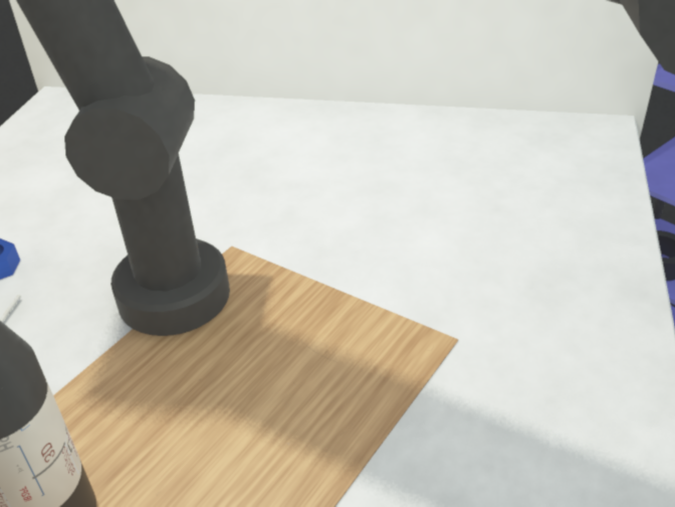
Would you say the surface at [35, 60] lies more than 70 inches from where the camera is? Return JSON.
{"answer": false}

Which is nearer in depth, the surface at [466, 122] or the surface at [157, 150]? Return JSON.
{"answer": "surface at [157, 150]"}

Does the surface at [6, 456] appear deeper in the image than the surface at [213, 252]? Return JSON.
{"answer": false}

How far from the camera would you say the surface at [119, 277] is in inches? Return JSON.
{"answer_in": 24.4}

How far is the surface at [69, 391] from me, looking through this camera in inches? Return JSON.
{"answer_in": 22.4}

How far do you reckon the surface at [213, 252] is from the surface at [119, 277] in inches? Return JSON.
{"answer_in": 3.2}

